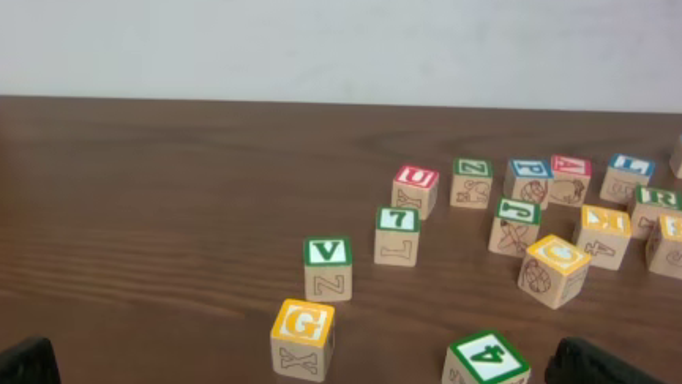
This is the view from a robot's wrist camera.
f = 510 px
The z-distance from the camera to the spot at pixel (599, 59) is 57.8 centimeters.
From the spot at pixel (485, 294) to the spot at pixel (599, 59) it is 36.2 centimeters.
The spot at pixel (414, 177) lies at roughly 41.8 centimeters from the camera.
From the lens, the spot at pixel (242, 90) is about 63.1 centimeters away.
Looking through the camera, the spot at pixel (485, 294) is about 35.0 centimeters away.
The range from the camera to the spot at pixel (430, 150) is 51.9 centimeters.
